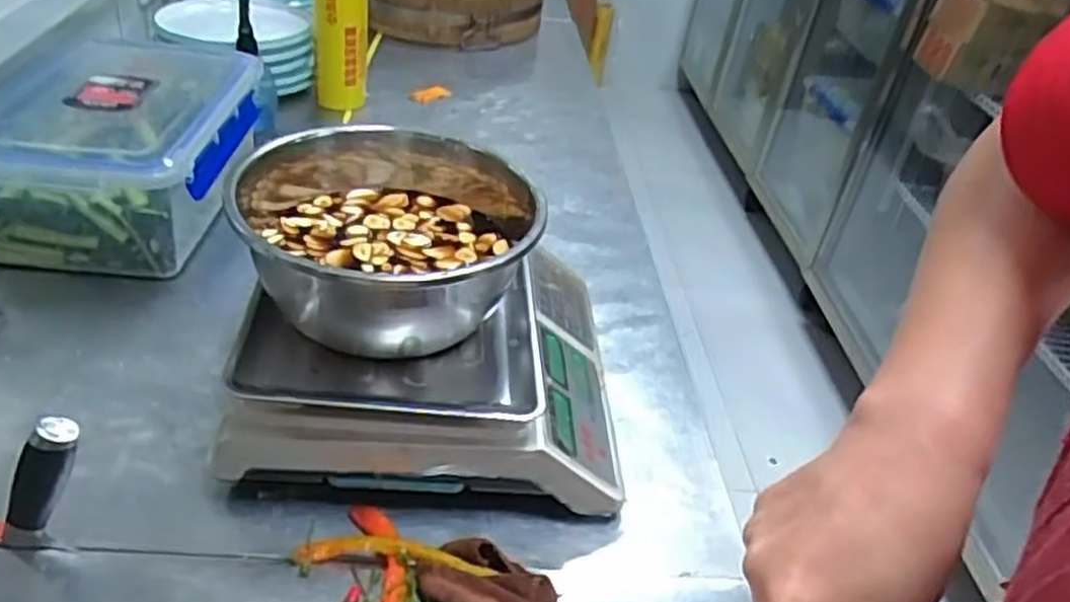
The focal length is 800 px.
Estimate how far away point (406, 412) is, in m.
0.68
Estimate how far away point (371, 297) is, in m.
0.63
